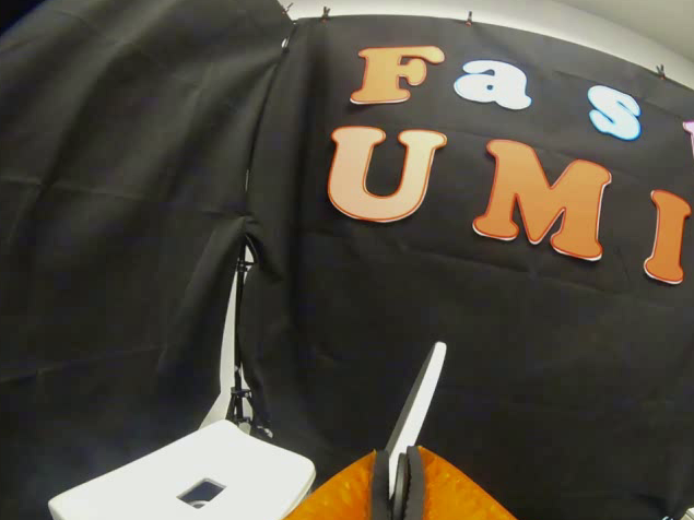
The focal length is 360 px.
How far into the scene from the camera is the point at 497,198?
982mm

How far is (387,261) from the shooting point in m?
1.090

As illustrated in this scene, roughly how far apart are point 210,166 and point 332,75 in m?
0.635

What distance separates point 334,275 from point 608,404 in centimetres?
103.8

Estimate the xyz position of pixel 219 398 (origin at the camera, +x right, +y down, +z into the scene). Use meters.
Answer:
(-0.492, 0.561, 1.177)

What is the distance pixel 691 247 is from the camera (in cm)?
78.6

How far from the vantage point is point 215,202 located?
1089mm

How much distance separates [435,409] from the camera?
1020 millimetres

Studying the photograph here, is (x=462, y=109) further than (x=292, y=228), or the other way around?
(x=292, y=228)

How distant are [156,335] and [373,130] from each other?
975 millimetres

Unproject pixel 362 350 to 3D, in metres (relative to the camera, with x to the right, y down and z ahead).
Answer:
(0.046, 0.334, 1.129)

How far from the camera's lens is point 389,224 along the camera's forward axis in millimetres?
1093

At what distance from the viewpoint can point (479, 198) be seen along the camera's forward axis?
1.002 metres

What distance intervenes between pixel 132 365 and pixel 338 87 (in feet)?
4.058

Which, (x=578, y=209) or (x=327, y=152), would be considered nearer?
(x=578, y=209)

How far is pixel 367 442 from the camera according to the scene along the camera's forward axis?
1129 mm

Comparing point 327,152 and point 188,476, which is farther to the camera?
point 327,152
